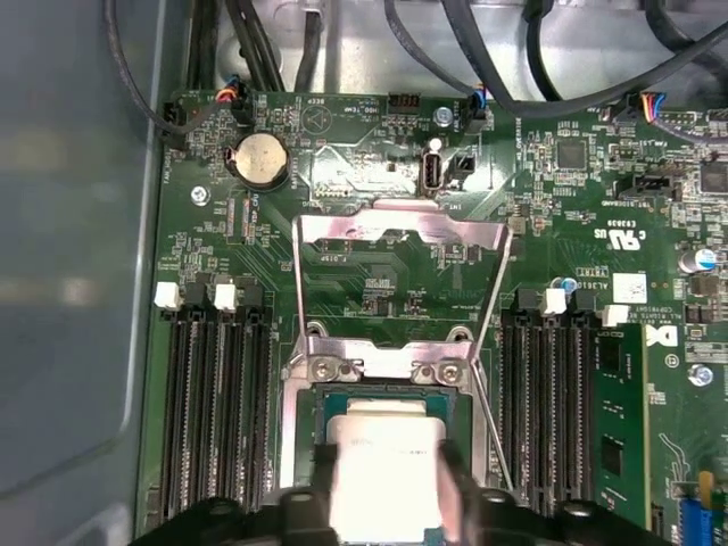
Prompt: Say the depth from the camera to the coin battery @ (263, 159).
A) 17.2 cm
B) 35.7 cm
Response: A) 17.2 cm

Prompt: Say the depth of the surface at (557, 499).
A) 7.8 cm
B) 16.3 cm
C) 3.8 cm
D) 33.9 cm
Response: B) 16.3 cm

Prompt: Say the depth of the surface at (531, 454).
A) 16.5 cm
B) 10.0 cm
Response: A) 16.5 cm

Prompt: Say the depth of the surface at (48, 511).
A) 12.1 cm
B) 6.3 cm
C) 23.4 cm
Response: A) 12.1 cm

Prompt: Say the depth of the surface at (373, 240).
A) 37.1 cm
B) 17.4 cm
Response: B) 17.4 cm

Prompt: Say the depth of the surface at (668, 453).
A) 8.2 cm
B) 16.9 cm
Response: B) 16.9 cm

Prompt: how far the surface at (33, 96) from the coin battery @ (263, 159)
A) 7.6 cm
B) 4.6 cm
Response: A) 7.6 cm

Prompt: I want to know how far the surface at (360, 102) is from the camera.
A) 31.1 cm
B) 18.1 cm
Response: B) 18.1 cm

